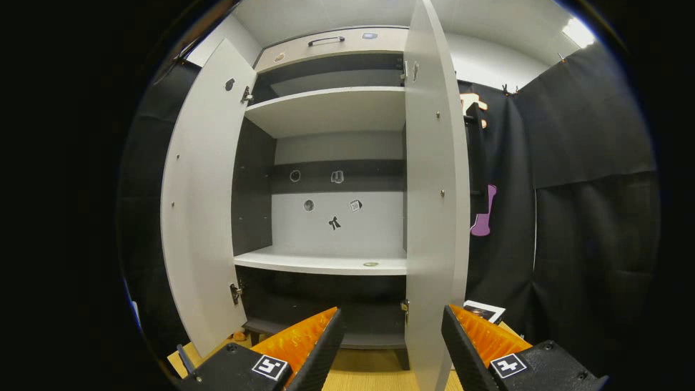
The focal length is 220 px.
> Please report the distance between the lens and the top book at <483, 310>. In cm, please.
Roughly 43.9 cm.
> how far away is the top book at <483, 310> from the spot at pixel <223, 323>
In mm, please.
Around 731 mm.
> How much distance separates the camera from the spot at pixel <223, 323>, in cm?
The depth is 37.6 cm.
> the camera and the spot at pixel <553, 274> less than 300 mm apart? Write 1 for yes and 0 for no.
0
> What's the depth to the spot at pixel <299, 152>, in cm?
Estimated at 77.6 cm.
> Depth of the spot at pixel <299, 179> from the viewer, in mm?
The spot at pixel <299, 179> sits about 769 mm away.
